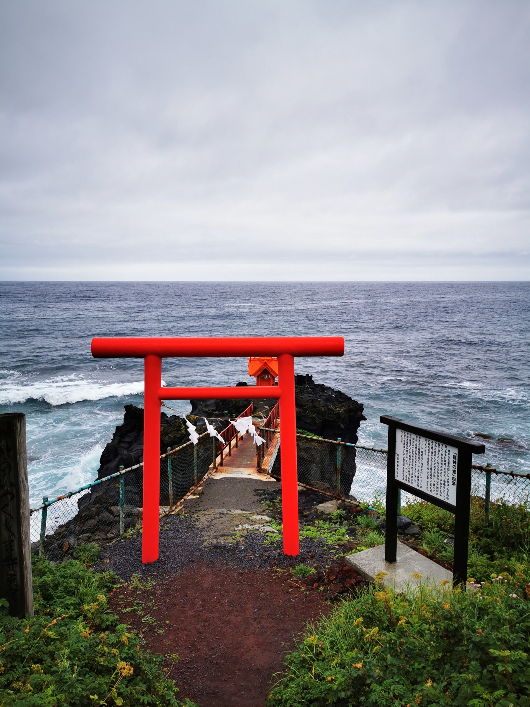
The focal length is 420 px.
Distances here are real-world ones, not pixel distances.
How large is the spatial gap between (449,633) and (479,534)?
13.6 ft

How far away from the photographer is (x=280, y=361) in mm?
6418

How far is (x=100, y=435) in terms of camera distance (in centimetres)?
2317

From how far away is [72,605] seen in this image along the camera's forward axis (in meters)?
4.72

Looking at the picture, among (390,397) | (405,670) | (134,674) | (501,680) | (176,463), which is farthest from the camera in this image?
(390,397)

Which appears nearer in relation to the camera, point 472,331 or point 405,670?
point 405,670

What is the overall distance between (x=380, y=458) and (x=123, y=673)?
60.6ft

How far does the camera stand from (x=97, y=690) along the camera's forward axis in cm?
321

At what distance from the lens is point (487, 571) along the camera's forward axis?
18.2 feet

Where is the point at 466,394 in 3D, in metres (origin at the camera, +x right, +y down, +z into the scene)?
(14.91, 2.99, 30.72)

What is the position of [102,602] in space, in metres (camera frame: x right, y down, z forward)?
(-1.90, 2.90, 4.85)

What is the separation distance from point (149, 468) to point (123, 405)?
24.0 meters

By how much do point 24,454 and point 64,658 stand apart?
1.85 metres

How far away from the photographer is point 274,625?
197 inches

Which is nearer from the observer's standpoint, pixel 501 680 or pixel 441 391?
pixel 501 680

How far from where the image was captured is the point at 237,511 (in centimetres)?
898

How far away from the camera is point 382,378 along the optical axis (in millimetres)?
36344

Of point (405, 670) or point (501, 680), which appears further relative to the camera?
point (405, 670)

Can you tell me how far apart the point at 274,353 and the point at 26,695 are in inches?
180

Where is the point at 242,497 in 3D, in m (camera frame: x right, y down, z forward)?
(-0.54, 3.47, 10.05)

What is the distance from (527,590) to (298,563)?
332 cm

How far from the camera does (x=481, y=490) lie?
14.9 meters

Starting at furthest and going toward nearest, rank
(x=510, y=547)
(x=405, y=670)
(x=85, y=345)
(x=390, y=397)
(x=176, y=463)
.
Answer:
(x=85, y=345) → (x=390, y=397) → (x=176, y=463) → (x=510, y=547) → (x=405, y=670)
